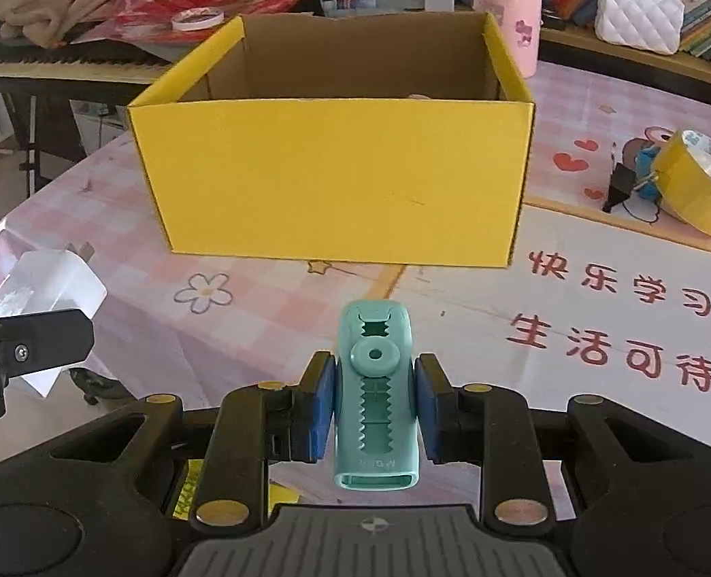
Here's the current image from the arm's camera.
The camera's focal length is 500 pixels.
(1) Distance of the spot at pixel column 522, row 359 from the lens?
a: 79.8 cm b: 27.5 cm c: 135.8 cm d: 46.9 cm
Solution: b
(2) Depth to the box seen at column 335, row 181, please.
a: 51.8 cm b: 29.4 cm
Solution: b
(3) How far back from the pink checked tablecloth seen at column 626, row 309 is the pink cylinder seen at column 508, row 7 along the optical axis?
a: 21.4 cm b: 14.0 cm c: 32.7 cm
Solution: a
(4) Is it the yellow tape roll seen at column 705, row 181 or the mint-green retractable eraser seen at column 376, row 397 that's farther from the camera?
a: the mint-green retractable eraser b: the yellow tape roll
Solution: b
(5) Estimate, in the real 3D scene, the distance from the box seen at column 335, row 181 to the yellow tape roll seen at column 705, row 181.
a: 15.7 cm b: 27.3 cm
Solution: b
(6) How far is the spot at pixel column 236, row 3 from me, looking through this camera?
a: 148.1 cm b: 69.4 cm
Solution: b
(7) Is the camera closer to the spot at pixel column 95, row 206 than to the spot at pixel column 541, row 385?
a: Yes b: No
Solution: b
